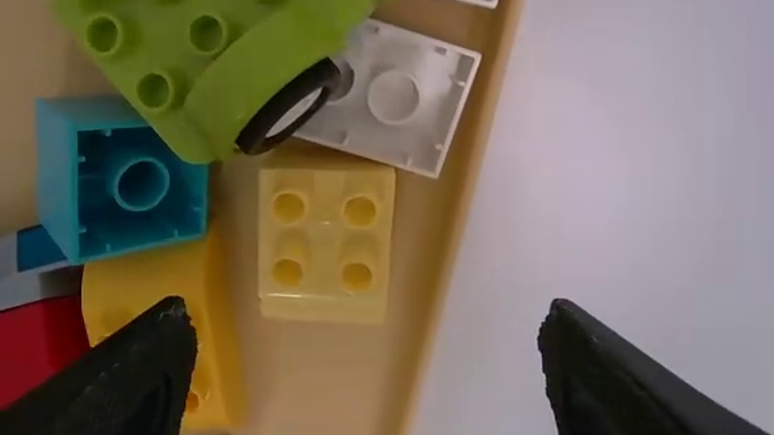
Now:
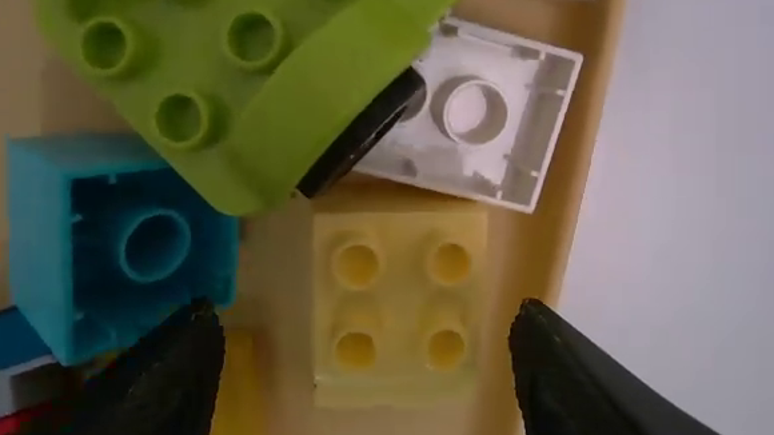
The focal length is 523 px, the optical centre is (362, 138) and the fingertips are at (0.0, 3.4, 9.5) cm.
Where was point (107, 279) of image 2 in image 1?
[105, 205]
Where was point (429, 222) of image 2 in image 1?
[345, 179]
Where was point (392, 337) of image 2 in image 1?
[316, 265]
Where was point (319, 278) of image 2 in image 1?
[262, 216]
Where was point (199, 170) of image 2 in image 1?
[168, 128]
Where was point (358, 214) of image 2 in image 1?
[291, 170]
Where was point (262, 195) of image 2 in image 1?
[211, 149]
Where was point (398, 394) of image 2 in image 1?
[321, 309]
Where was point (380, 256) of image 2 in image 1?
[306, 203]
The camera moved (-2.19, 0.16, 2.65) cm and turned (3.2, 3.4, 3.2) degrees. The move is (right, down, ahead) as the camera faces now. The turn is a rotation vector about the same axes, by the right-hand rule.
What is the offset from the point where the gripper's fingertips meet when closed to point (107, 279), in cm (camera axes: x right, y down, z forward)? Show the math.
In image 1: (105, 205)
Lens distortion: small
Corrected for the turn = (105, 205) rotated by (-3.2, -3.4, -3.2) degrees = (68, 253)
Disparity in x = 68 - 107 = -39 px
Pixels from centre = 68 - 362 = -294 px
Depth = (focal length * move right - pixels from centre * move ahead) / disparity = (523 * (-2.19) - (-294) * 2.65) / (-39) = (-1145.37 - (-779.1)) / (-39) = -366.27 / (-39) = 9.4 cm
Right of the camera = (x - centre x) * depth / focal length = (107 - 362) * 9.4 / 523 = -4.6 cm
Down from the camera = (y - centre y) * depth / focal length = (279 - 138) * 9.4 / 523 = 2.5 cm
Offset = (right, down, depth) - fingertips = (-4.6, 2.5, 9.4) - (0.0, 3.4, 9.5) = (-4.6, -0.9, -0.1) cm
Between the fingers? maybe
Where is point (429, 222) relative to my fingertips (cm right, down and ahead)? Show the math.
In image 1: (345, 179)
Lens distortion: small
Corrected for the turn = (345, 179) rotated by (-3.2, -3.4, -3.2) degrees = (317, 211)
Disparity in x = 317 - 429 = -112 px
Pixels from centre = 317 - 362 = -45 px
Depth = (focal length * move right - pixels from centre * move ahead) / disparity = (523 * (-2.19) - (-45) * 2.65) / (-112) = (-1145.37 - (-119.25)) / (-112) = -1026.12 / (-112) = 9.2 cm
Right of the camera = (x - centre x) * depth / focal length = (429 - 362) * 9.2 / 523 = 1.2 cm
Down from the camera = (y - centre y) * depth / focal length = (222 - 138) * 9.2 / 523 = 1.5 cm
Offset = (right, down, depth) - fingertips = (1.2, 1.5, 9.2) - (0.0, 3.4, 9.5) = (1.2, -1.9, -0.3) cm
Between the fingers? no
